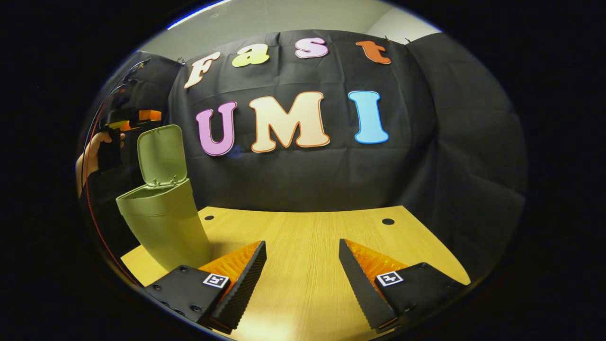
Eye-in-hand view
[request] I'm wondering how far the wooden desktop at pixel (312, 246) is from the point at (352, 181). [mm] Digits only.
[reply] 388
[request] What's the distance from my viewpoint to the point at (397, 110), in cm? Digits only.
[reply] 59.3
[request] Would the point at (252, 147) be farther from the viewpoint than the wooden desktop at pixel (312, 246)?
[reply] Yes.
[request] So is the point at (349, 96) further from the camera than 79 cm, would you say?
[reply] No.
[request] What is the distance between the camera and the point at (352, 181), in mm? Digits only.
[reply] 684
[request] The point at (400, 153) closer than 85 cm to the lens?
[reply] Yes.
